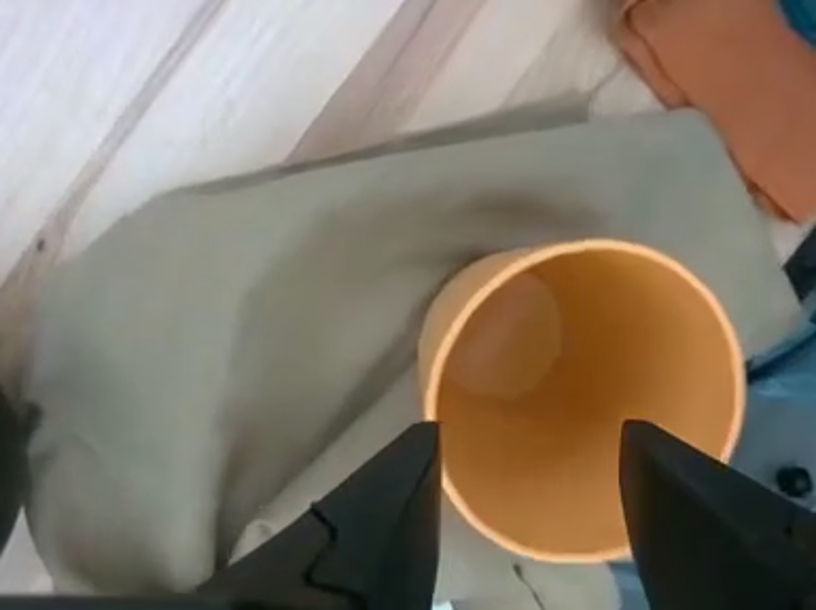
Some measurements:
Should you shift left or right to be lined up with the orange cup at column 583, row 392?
right

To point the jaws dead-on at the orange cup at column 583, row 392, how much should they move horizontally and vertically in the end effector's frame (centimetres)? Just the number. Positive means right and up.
[2.6, -3.9]

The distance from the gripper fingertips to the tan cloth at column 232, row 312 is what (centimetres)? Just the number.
12.7

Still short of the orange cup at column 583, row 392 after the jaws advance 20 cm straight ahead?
No

